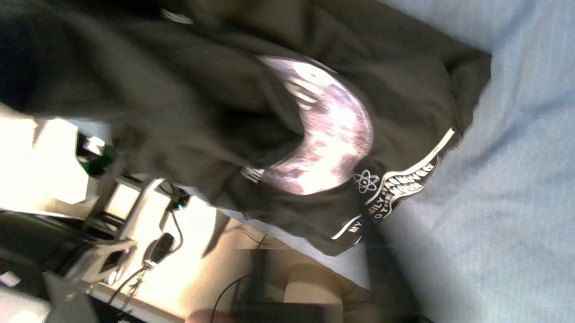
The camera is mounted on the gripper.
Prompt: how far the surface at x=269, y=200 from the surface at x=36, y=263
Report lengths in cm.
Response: Looks like 37 centimeters.

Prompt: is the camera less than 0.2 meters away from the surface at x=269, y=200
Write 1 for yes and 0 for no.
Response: 0

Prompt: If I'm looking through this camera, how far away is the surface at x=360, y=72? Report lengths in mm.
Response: 189 millimeters from the camera.

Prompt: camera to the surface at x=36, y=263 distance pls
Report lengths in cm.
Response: Looks like 40 centimeters.

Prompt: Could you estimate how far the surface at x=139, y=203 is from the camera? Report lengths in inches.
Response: Roughly 30 inches from the viewpoint.

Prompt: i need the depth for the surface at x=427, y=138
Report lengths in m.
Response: Its depth is about 0.20 meters.

